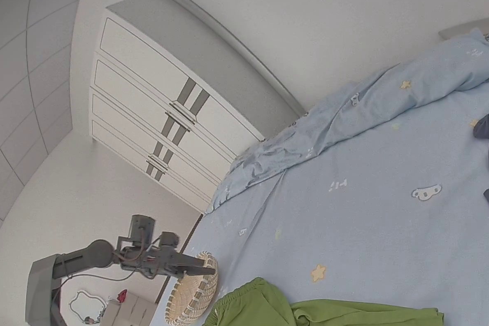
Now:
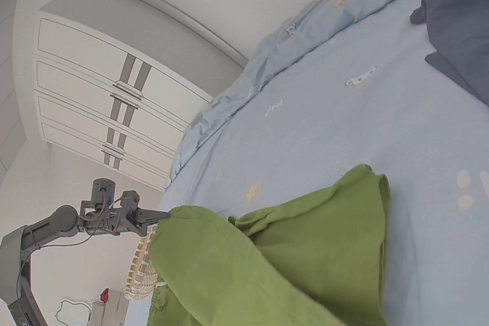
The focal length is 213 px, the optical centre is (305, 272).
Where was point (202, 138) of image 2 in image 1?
[254, 180]
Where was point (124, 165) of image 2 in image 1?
[167, 179]
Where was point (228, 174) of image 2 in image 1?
[290, 240]
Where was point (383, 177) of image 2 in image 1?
[443, 315]
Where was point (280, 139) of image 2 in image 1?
[348, 228]
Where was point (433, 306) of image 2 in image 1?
out of view
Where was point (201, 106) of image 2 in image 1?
[252, 144]
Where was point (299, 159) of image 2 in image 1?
[368, 260]
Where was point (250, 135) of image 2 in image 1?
[313, 205]
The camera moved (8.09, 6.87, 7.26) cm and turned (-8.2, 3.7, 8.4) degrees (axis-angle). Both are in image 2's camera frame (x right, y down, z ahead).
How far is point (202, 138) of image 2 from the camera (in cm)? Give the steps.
Match in image 1: (254, 180)
Lens distortion: too large to triangulate
Estimated depth ≈ 77.4 cm
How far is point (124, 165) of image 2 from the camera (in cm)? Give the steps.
Match in image 1: (167, 179)
Lens distortion: too large to triangulate
Estimated depth ≈ 163.3 cm
